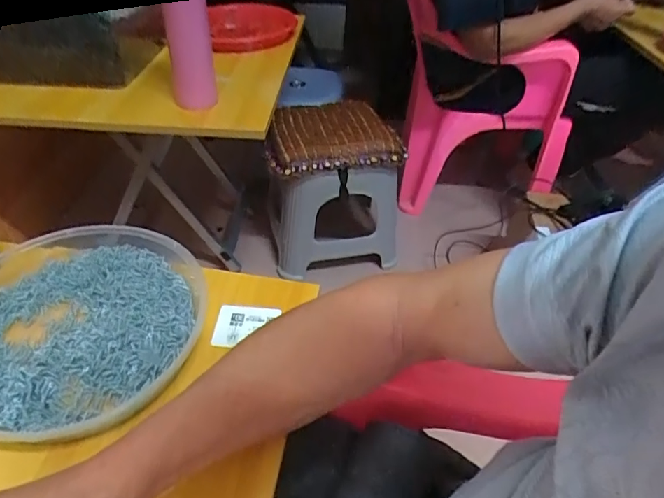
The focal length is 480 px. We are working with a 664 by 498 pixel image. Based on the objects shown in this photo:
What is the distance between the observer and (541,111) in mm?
1229

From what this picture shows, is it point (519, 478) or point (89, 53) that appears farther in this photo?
point (89, 53)

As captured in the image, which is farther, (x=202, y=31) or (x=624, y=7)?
(x=624, y=7)

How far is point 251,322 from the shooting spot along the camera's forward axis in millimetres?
451

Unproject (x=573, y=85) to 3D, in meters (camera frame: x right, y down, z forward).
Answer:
(0.558, -0.380, 1.172)

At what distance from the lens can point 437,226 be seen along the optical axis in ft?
4.577

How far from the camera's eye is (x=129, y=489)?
253 mm

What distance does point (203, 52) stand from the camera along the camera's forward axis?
0.729 m

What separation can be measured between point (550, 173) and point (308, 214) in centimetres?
68.1

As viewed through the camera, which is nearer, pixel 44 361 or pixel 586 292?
pixel 586 292

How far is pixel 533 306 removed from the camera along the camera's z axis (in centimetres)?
28.2

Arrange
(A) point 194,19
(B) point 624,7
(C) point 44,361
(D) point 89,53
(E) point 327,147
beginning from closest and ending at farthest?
(C) point 44,361, (A) point 194,19, (D) point 89,53, (E) point 327,147, (B) point 624,7

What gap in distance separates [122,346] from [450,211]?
3.976 feet

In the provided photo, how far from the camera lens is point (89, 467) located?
259mm

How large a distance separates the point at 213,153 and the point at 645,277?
1.067 meters

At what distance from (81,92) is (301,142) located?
0.435 meters

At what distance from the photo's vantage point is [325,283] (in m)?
1.241

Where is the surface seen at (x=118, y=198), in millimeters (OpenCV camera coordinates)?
(-487, -114, 1065)

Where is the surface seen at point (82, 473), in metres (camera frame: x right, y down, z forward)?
(-0.137, 0.123, 0.255)

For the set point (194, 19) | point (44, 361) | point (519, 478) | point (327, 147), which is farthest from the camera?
point (327, 147)

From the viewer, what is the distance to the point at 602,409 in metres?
0.261

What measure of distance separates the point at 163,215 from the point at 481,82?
843mm

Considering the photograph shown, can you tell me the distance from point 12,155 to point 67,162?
0.383 ft
